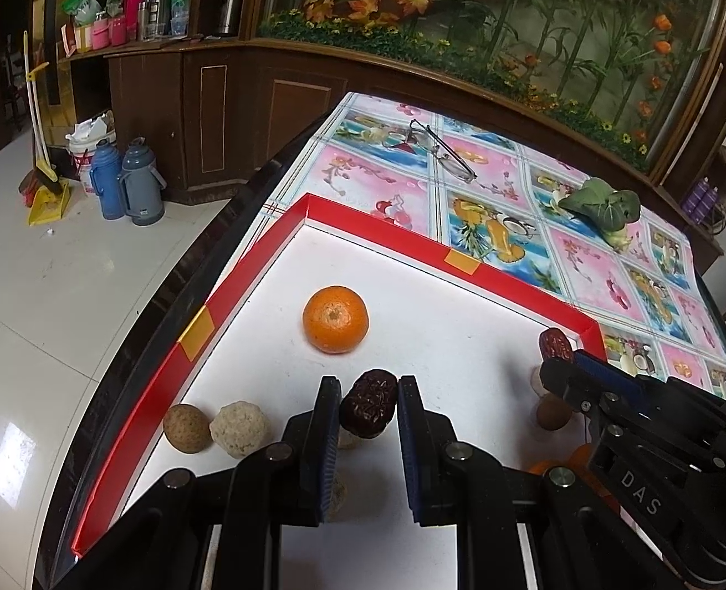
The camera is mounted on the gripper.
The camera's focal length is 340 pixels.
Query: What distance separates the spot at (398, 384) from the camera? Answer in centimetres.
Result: about 11.6 cm
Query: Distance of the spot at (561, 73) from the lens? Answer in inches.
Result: about 35.9 in
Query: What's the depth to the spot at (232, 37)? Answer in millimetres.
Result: about 942 mm
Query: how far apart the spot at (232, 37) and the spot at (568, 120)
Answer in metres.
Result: about 1.299 m
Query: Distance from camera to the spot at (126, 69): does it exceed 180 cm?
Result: no
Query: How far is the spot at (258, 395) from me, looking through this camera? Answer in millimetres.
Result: about 158 mm
